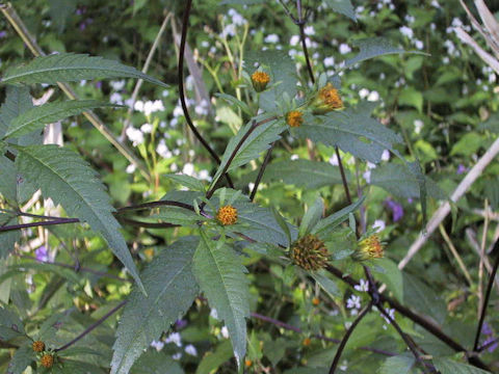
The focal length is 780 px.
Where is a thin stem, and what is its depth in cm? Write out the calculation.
Position in the image: (93, 326)
Endpoints: (56, 351), (126, 300)
Size in pixels = √((126 - 56)² + (351 - 300)²) = 87 px
True size ≈ 4.8 cm
Distance from the camera = focal length × true size / size in pixels = 780 × 4.8 / 87 = 43.0 cm
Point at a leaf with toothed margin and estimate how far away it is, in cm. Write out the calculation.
Position in the image: (225, 288)
Endpoints: (202, 230), (240, 365)
Size in pixels = √((240 - 202)² + (365 - 230)²) = 140 px
True size ≈ 5.9 cm
Distance from the camera = focal length × true size / size in pixels = 780 × 5.9 / 140 = 32.9 cm
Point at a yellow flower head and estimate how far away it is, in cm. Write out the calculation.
Position in the image: (309, 252)
Endpoints: (292, 245), (326, 260)
Size in pixels = √((326 - 292)² + (260 - 245)²) = 37 px
True size ≈ 1.7 cm
Distance from the camera = focal length × true size / size in pixels = 780 × 1.7 / 37 = 35.8 cm
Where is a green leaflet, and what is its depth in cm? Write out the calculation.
Position in the image: (75, 192)
Endpoints: (31, 145), (142, 288)
Size in pixels = √((142 - 31)² + (288 - 145)²) = 181 px
True size ≈ 7.3 cm
Distance from the camera = focal length × true size / size in pixels = 780 × 7.3 / 181 = 31.5 cm
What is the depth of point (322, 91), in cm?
36.0
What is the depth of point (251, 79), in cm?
37.6
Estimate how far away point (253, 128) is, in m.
0.36
